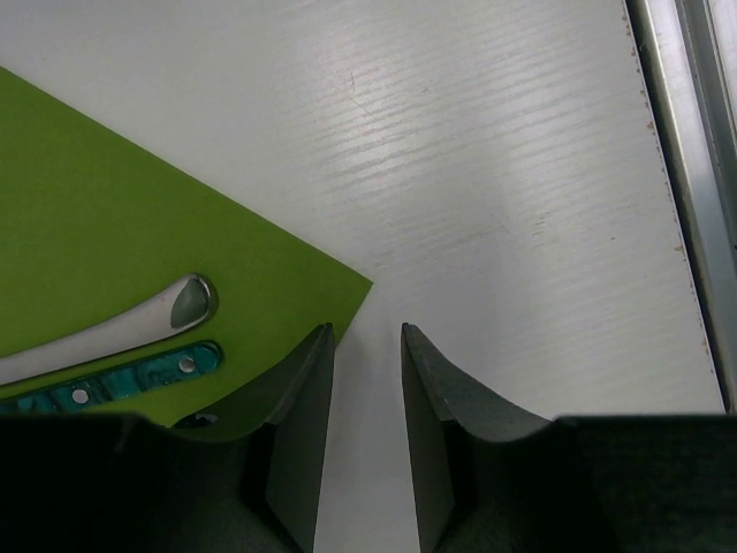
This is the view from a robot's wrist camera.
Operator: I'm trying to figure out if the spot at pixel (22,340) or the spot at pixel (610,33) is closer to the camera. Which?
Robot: The spot at pixel (610,33).
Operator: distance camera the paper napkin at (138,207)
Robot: 0.169 m.
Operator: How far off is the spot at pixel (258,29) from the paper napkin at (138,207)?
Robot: 0.078 m.
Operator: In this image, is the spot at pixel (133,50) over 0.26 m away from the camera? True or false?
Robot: False.
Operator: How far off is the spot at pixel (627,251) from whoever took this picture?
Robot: 0.161 m.
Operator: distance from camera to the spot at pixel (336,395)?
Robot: 0.175 m.
